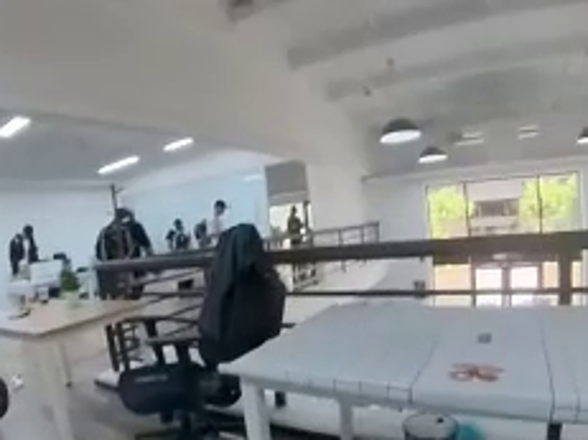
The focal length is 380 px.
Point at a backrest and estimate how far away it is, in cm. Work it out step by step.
Location: (243, 311)
Opposite edges: (206, 291), (284, 304)
Size in pixels = sqrt((284 - 206)^2 + (304 - 291)^2) = 79 px
Real size: about 36.4 cm
Distance from the camera = focal length * real size / size in pixels = 380 * 36.4 / 79 = 175.1 cm
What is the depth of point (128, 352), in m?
2.776
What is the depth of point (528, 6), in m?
3.418
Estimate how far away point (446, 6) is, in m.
3.893
